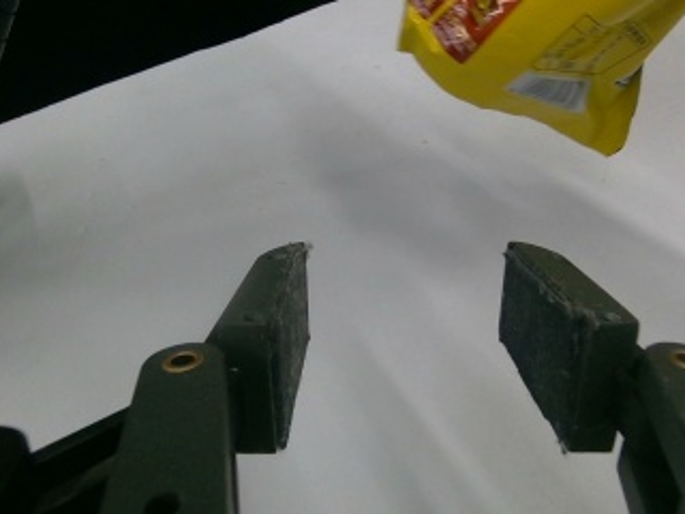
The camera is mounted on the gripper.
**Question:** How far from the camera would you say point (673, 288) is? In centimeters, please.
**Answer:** 17.2 cm.

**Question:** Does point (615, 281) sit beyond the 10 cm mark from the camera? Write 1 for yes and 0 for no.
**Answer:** 1

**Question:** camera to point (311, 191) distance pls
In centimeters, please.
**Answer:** 23.9 cm.

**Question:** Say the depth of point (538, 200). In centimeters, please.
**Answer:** 21.2 cm.

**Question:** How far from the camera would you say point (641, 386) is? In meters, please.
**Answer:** 0.064 m.

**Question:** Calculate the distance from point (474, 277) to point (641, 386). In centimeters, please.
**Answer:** 12.6 cm.

